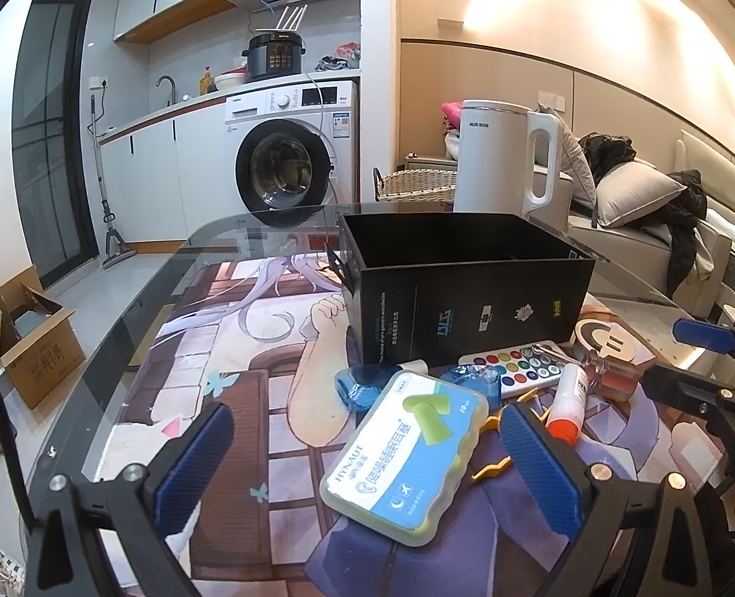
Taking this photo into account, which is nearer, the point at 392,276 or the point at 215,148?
the point at 392,276

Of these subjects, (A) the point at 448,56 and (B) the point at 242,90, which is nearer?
(B) the point at 242,90

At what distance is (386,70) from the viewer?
3.490ft

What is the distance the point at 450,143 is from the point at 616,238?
0.88m

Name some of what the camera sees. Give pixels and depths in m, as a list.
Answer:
- earplug case (405, 457): 0.122 m

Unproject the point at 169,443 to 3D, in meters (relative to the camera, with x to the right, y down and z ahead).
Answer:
(-0.058, 0.041, 0.072)

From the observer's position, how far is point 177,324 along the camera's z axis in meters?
0.25

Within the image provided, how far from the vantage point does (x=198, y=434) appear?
7.9cm

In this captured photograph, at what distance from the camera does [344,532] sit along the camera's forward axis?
109 millimetres

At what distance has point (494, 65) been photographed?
4.409 feet

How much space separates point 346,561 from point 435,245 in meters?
0.26

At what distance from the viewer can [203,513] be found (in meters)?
0.11

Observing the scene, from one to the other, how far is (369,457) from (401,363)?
77 mm

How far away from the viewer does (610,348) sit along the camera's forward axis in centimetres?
18.6

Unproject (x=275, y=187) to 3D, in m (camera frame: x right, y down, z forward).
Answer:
(-0.430, -0.522, 1.385)

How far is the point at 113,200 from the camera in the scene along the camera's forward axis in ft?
5.11

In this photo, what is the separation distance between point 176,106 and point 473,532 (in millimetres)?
1931

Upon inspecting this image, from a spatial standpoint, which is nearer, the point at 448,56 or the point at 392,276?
the point at 392,276
